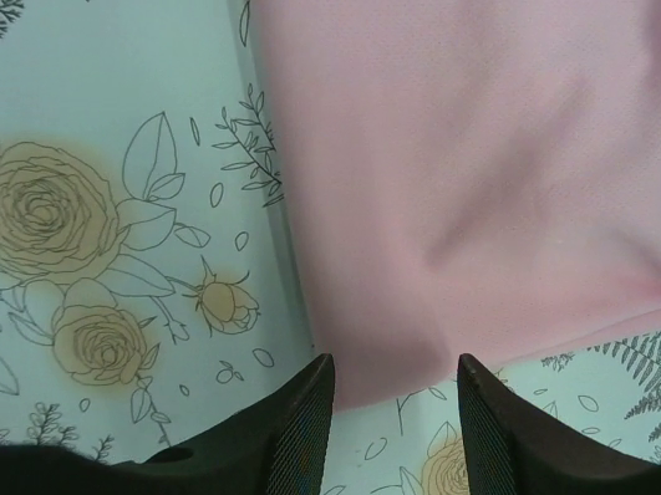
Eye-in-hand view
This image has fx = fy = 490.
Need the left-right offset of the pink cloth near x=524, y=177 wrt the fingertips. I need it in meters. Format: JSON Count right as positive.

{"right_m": 0.042}

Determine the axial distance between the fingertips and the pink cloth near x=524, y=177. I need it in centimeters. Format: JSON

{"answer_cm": 5.2}

